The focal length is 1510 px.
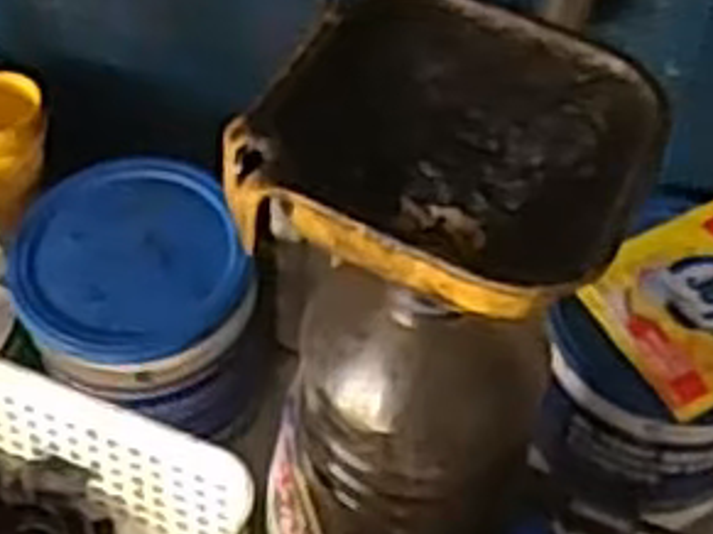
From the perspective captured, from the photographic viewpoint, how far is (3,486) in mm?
647

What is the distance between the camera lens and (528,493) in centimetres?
65.6

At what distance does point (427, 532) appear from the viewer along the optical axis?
0.493 meters

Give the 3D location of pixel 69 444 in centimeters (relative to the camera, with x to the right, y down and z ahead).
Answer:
(-11.9, 7.3, 62.5)

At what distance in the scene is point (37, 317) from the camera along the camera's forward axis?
614 millimetres

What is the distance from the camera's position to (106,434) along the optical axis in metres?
0.611

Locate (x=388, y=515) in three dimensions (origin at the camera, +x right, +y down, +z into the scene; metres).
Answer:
(0.010, 0.081, 0.502)

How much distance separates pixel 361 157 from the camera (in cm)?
40.9

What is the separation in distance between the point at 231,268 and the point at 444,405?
0.656 ft

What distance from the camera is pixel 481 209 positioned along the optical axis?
422 millimetres

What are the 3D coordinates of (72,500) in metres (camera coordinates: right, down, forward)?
(-0.119, 0.098, 0.634)

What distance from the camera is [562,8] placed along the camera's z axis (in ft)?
1.889

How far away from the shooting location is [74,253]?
0.630 metres
